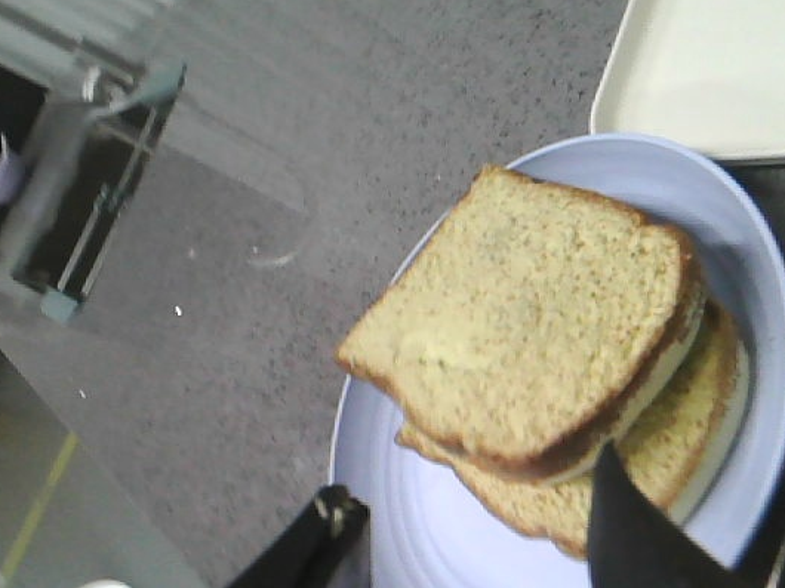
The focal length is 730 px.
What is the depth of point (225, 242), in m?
0.632
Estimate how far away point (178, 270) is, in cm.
69.1
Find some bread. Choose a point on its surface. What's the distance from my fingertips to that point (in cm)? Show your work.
Where the fingertips would meet: at (477, 533), depth ≈ 11.7 cm
Bread: at (538, 322), depth ≈ 24.9 cm
Ahead = object depth - fingertip depth = 24.9 - 11.7 = 13.2 cm
Right of the fingertips ≈ 2.4 cm
Down from the fingertips ≈ -3.6 cm
Total distance = sqrt(ahead^2 + right^2 + down^2) = sqrt(13.2^2 + 2.4^2 + (-3.6)^2) = 13.9 cm
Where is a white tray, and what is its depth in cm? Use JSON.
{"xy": [765, 77], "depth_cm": 28.3}
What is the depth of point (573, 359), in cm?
23.2
